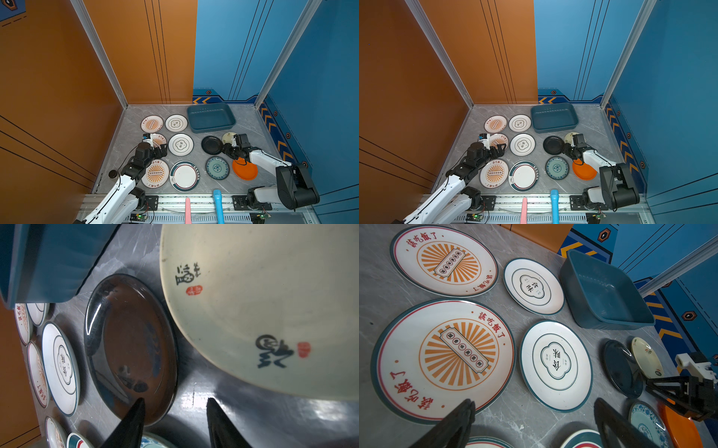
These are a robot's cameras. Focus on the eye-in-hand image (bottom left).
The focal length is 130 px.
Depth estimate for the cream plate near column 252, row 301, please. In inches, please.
3.3
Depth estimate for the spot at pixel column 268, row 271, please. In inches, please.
3.0
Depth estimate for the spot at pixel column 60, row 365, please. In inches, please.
11.1
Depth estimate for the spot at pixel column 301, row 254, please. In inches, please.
2.7
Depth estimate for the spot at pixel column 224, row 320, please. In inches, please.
3.7
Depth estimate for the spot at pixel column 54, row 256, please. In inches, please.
4.7
